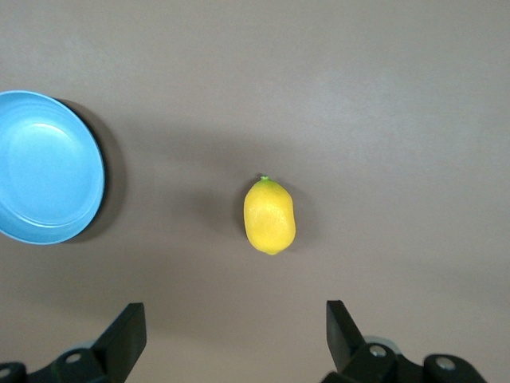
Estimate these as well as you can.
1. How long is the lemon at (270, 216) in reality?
92 mm.
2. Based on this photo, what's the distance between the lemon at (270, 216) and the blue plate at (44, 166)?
311 mm.
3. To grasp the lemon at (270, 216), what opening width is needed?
57 mm.
